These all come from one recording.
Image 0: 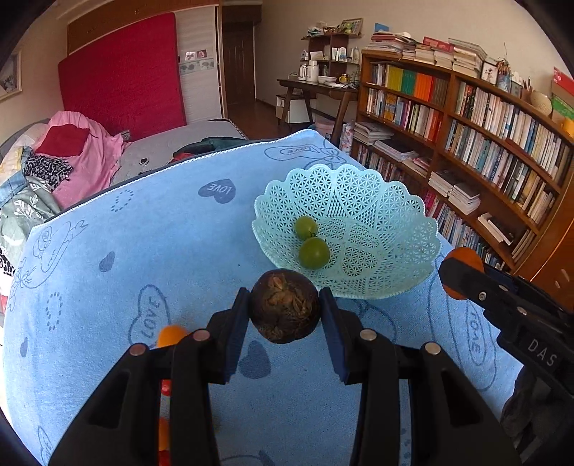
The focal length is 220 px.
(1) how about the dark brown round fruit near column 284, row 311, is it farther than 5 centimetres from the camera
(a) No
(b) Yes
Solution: (b) Yes
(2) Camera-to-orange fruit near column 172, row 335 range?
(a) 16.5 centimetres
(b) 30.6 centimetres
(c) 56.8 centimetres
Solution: (a) 16.5 centimetres
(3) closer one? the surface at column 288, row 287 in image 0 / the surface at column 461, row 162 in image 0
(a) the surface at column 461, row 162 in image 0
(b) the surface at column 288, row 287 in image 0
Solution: (b) the surface at column 288, row 287 in image 0
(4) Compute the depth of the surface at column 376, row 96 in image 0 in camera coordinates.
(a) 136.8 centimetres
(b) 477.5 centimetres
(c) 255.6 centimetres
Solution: (a) 136.8 centimetres
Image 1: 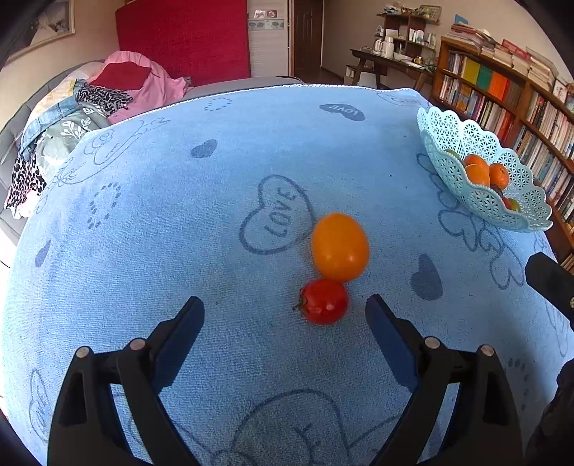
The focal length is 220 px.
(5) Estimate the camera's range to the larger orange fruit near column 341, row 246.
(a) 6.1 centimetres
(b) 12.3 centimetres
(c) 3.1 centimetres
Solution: (b) 12.3 centimetres
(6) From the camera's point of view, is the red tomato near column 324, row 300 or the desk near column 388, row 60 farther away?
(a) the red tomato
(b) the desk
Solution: (b) the desk
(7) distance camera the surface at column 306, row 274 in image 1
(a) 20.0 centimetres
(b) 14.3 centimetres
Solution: (b) 14.3 centimetres
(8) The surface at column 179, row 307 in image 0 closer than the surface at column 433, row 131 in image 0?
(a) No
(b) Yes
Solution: (b) Yes
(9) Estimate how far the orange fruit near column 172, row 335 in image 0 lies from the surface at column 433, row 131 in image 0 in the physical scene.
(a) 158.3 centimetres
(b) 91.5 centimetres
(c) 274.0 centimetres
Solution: (a) 158.3 centimetres
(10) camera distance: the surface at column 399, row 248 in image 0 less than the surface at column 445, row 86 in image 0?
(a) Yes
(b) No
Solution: (a) Yes
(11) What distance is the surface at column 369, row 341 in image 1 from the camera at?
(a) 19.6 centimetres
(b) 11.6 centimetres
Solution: (b) 11.6 centimetres
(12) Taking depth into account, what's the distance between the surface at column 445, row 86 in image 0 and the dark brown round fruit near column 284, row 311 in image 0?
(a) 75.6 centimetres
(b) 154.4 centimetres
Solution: (b) 154.4 centimetres
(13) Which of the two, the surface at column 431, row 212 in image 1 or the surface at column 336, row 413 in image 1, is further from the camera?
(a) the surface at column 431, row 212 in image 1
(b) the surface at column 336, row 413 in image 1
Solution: (a) the surface at column 431, row 212 in image 1
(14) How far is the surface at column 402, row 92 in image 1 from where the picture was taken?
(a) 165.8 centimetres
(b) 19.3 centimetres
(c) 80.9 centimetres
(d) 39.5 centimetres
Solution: (d) 39.5 centimetres
